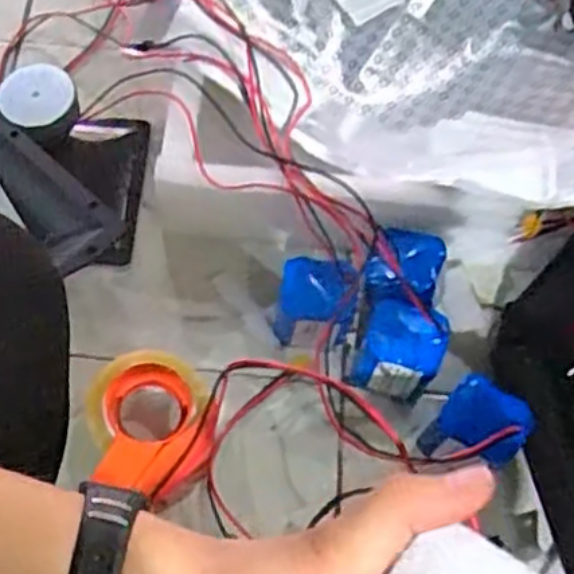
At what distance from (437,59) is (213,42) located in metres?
0.248

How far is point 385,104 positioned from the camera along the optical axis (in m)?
0.917

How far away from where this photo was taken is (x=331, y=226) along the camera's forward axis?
81.1cm

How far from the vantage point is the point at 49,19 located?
3.194 feet

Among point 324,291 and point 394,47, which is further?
point 394,47

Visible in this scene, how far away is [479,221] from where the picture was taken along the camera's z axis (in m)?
0.827

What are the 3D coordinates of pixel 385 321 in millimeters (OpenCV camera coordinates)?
(85, 34, 789)

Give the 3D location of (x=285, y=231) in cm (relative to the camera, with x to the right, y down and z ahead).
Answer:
(-0.6, -5.6, 88.1)

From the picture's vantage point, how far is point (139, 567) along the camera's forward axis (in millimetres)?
291

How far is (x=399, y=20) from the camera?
96.4 cm

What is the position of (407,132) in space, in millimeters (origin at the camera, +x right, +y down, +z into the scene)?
(116, -155, 898)

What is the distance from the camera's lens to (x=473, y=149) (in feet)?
2.872

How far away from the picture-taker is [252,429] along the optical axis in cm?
81.3

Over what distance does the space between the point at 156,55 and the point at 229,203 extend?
0.633ft

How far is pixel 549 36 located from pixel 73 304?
0.588m

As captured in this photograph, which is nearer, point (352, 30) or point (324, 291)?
point (324, 291)

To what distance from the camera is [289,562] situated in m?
0.289

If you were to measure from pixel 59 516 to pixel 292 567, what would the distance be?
0.282 feet

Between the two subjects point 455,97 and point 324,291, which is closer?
point 324,291

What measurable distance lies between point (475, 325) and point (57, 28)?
0.587 m

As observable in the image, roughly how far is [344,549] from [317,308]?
515 millimetres
